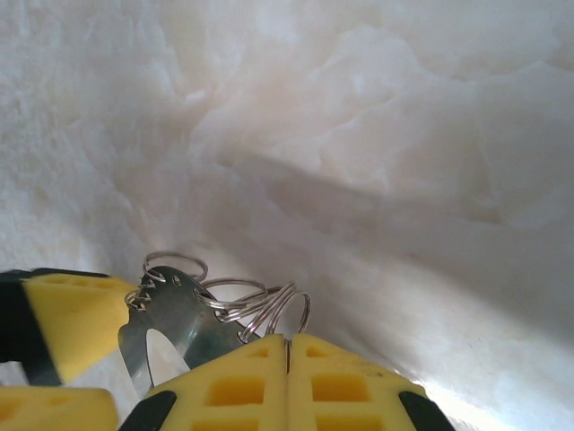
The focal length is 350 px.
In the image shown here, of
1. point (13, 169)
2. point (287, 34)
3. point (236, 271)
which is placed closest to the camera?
point (287, 34)

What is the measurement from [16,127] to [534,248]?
39.4cm

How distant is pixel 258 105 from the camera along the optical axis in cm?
15.2

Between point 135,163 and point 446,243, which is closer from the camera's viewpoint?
point 446,243

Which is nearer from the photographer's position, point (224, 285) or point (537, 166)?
point (537, 166)

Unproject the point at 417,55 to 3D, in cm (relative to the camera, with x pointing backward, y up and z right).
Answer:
(-11.3, 5.3, 4.2)

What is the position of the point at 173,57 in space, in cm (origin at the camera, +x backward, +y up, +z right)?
(-18.2, 8.4, -5.9)

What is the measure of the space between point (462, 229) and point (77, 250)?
26.3 centimetres

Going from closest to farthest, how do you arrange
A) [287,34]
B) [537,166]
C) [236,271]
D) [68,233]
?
1. [537,166]
2. [287,34]
3. [236,271]
4. [68,233]

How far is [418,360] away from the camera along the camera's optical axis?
4.72 inches

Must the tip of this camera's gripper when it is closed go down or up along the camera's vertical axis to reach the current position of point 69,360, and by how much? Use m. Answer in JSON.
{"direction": "down", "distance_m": 0.037}

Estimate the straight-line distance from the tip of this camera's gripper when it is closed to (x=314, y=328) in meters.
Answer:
0.05

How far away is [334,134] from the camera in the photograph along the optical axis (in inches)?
5.19

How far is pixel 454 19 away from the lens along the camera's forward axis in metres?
0.11

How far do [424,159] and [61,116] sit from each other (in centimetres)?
26.7

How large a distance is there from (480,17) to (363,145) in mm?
50

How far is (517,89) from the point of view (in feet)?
0.32

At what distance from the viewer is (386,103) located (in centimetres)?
12.0

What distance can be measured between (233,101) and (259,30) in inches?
1.25

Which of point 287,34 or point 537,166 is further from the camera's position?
point 287,34

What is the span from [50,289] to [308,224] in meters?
0.13

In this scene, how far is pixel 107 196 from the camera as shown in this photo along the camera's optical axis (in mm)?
231

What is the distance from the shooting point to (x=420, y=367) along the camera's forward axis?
120 mm

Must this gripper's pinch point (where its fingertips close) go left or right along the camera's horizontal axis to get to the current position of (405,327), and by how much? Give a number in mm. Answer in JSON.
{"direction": "right", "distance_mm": 40}

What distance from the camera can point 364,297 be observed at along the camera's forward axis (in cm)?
13.0

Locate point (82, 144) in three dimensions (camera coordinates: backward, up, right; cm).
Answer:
(-24.6, 5.3, -14.3)

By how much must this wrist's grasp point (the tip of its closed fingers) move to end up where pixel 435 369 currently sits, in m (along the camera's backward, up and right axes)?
(-0.024, -0.015, 0.049)
